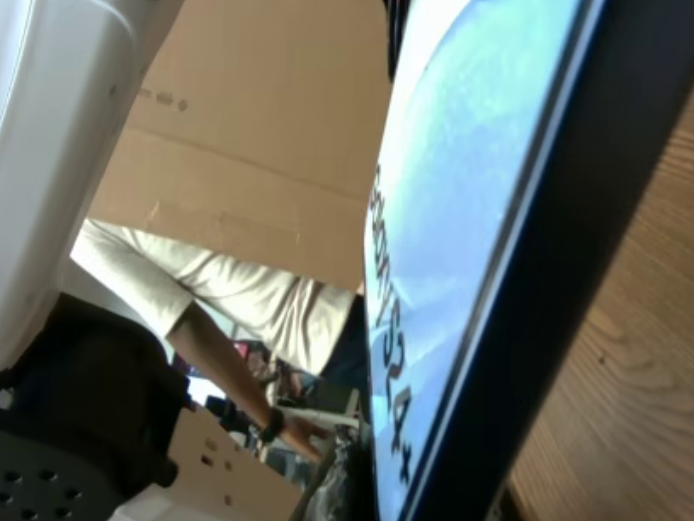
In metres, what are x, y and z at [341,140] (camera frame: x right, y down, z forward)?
(-0.008, -0.226, 1.050)

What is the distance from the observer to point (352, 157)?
1.059 m

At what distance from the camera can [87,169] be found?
20.8cm

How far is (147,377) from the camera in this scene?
12.34 inches

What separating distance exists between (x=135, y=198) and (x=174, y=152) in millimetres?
140

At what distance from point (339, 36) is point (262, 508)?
82.5 cm

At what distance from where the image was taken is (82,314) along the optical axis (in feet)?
1.007

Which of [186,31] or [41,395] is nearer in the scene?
[41,395]

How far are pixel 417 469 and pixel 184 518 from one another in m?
0.279

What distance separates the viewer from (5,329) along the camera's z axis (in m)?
0.238

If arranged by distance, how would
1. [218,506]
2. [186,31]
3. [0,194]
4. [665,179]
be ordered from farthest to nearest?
[186,31] → [665,179] → [218,506] → [0,194]

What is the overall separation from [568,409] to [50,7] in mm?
465

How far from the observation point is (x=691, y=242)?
14.97 inches

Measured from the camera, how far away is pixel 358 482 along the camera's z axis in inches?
2.96

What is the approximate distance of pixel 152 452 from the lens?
286mm

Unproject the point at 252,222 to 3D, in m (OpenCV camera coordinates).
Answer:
(-0.191, -0.079, 1.168)

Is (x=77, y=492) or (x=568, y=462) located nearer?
(x=77, y=492)

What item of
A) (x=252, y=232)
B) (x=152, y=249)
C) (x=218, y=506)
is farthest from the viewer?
(x=152, y=249)

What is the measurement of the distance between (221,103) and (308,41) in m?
0.210

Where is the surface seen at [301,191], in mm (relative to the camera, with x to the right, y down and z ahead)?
(-86, -137, 1117)

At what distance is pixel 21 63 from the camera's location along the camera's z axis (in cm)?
17.3

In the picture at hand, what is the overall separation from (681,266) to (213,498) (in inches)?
13.86
